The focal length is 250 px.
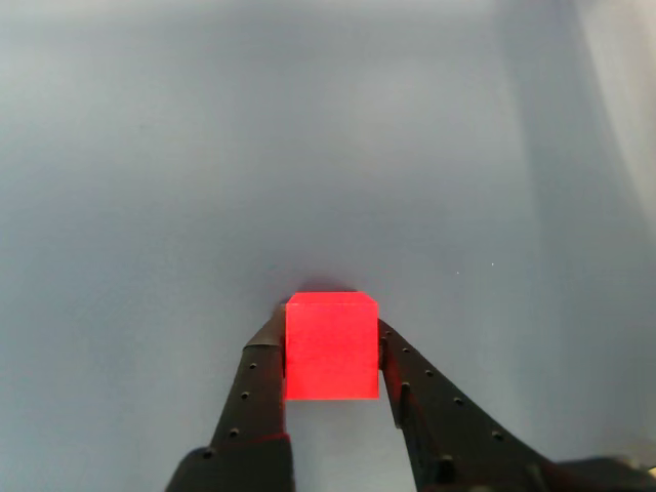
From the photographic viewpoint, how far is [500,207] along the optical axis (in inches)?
6.42

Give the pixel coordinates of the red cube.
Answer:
(330, 347)

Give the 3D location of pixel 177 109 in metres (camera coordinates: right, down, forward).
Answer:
(-0.085, -0.082, 0.150)

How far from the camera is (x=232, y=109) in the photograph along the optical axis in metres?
0.153

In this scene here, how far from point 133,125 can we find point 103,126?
1.7 centimetres

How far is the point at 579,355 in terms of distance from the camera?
0.530 feet

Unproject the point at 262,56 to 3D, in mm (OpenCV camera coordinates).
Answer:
(-36, -117, 155)

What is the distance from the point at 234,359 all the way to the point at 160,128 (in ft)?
0.465

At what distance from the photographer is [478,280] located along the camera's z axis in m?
0.159

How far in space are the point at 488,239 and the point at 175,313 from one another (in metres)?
0.195

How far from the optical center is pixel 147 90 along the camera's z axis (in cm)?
14.9

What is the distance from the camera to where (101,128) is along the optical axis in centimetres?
14.6

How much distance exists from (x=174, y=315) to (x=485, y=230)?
195 mm

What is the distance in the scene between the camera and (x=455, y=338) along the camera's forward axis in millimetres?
156

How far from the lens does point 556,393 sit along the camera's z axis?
0.159 metres
